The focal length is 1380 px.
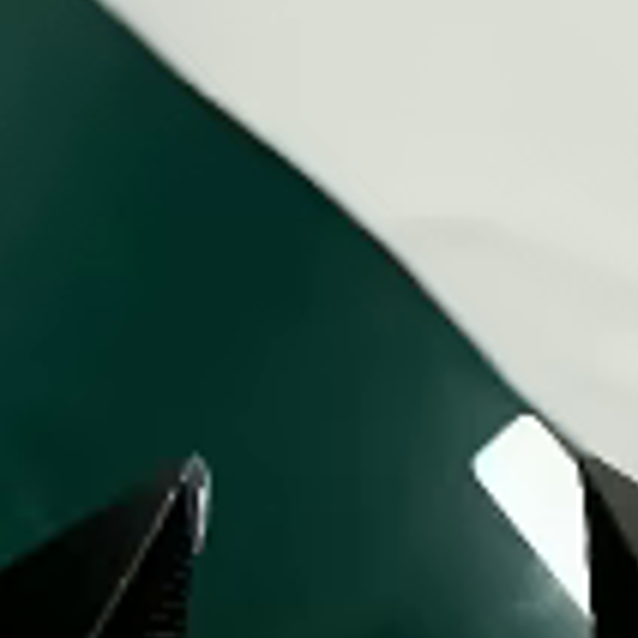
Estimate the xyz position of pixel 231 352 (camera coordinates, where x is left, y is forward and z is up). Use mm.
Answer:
(25, 389, -9)

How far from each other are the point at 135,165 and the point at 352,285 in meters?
0.07

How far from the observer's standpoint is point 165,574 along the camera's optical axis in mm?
145

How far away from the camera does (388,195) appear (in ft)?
1.26

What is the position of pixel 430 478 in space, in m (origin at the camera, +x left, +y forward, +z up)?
(-0.031, 0.388, -0.045)

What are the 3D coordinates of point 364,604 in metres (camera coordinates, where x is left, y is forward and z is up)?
(-0.013, 0.391, -0.081)

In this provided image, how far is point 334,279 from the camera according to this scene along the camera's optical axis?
0.39 meters

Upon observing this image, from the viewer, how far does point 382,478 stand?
389 millimetres

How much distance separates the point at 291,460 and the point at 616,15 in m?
0.15

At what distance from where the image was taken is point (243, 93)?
1.282 ft

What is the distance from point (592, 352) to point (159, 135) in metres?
0.14

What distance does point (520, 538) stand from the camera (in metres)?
0.39

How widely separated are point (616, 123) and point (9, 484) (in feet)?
0.64

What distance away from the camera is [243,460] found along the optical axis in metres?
0.39

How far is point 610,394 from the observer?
373 millimetres

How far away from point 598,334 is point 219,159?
11.6 centimetres

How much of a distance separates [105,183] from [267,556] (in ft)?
0.38

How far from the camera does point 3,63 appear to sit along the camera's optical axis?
39.8 centimetres
